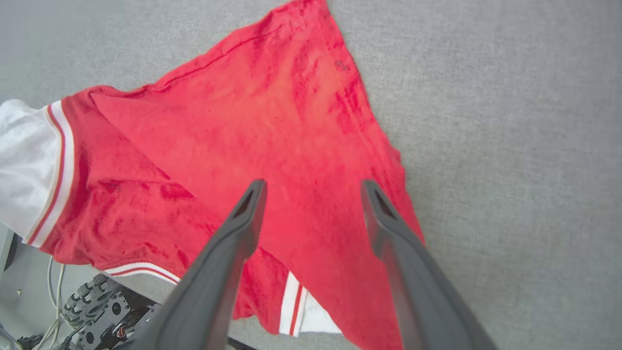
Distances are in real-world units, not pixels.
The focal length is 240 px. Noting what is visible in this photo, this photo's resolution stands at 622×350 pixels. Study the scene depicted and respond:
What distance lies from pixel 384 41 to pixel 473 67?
0.240 feet

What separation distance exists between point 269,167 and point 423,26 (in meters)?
0.174

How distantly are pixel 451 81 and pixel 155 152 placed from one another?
0.845 feet

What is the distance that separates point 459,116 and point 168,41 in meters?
0.294

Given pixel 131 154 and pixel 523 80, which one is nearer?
pixel 523 80

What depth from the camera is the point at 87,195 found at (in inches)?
9.66

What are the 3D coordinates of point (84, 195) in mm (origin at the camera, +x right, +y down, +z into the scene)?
(-240, 22, 244)

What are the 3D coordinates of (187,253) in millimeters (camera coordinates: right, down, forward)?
(-116, 74, 223)

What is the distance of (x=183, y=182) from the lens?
210 mm

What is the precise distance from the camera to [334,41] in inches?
8.03

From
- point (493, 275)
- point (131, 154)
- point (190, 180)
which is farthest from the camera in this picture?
point (131, 154)

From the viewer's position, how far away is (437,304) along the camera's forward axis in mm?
59

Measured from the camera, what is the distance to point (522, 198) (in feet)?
0.546

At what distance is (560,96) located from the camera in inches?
6.62

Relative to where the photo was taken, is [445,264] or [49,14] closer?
[445,264]

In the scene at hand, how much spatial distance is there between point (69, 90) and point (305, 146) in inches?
12.52

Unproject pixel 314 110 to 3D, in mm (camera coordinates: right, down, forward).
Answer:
(3, -55, 202)

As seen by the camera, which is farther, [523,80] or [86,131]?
[86,131]

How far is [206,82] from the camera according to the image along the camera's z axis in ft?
0.755

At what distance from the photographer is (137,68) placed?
257 mm

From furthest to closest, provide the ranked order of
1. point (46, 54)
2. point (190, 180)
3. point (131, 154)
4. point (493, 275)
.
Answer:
1. point (46, 54)
2. point (131, 154)
3. point (190, 180)
4. point (493, 275)

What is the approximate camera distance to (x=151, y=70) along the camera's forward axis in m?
0.251

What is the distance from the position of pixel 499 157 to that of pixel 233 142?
0.209 metres
